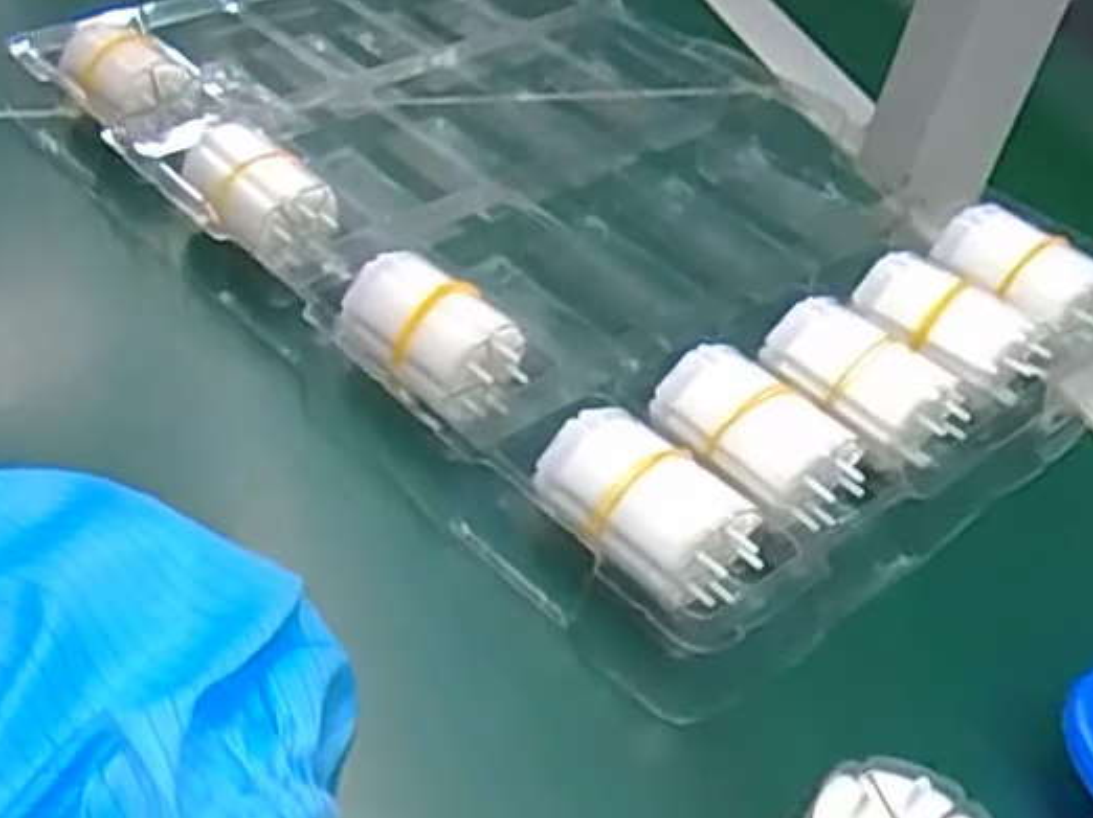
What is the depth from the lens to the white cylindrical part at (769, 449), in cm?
39.1
